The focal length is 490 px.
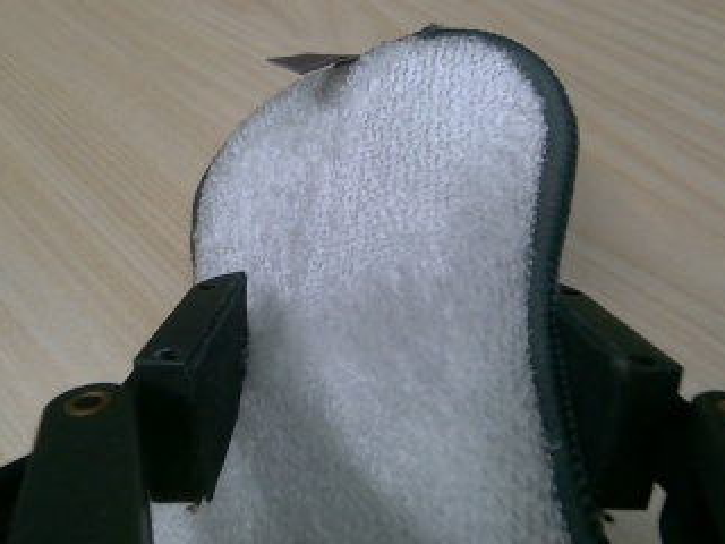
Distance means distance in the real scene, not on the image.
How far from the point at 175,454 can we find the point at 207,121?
0.385ft

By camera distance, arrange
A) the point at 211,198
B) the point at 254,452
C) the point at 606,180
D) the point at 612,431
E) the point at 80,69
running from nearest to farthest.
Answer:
the point at 612,431
the point at 254,452
the point at 211,198
the point at 606,180
the point at 80,69

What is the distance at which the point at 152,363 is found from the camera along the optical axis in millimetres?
65

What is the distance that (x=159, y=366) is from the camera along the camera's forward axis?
6.5cm

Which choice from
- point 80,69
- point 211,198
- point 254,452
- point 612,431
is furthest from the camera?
point 80,69

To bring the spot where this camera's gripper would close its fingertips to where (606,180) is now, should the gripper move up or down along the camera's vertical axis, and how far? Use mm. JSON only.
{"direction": "up", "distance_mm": 32}

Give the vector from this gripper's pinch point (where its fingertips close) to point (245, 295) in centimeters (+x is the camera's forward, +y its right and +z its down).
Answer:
(-1.6, -2.5, -0.2)

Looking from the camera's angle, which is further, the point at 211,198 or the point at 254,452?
the point at 211,198

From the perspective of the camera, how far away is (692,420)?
0.065 metres

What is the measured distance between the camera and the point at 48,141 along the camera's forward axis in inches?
6.05

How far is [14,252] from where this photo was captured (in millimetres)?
138

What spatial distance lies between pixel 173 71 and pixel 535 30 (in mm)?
122

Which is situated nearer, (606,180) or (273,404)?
(273,404)

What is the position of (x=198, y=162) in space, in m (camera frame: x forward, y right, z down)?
(0.149, -0.051, -0.034)

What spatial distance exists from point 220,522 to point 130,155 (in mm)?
114

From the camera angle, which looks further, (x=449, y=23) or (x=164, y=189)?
(x=449, y=23)

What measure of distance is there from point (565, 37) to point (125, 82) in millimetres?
147

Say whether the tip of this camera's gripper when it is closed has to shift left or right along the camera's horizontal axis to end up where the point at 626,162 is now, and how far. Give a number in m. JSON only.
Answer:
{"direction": "right", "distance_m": 0.074}

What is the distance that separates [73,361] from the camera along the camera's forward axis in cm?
12.5

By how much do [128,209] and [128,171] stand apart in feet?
0.046

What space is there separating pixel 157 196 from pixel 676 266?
0.145 m

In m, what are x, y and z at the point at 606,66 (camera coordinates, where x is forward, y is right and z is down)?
(0.159, 0.076, -0.065)

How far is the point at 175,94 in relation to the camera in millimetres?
160

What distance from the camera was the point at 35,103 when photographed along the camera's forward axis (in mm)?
160

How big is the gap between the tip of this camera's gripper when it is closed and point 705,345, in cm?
8.3

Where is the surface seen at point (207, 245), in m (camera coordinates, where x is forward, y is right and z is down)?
(0.114, -0.037, -0.006)

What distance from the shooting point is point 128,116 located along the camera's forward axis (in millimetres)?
157
